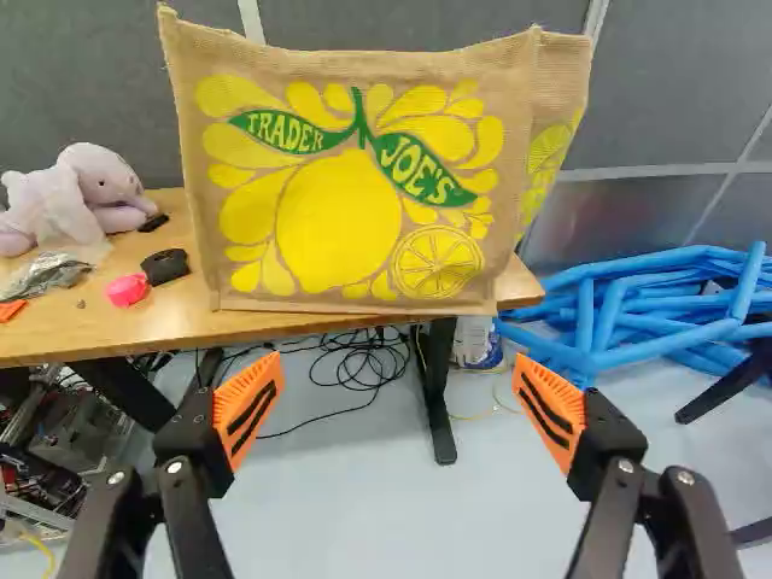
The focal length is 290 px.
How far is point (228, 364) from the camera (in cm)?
121.5
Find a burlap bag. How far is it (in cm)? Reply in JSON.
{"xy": [344, 229], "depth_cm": 40.1}
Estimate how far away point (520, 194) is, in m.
0.333
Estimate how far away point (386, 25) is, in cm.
82.5
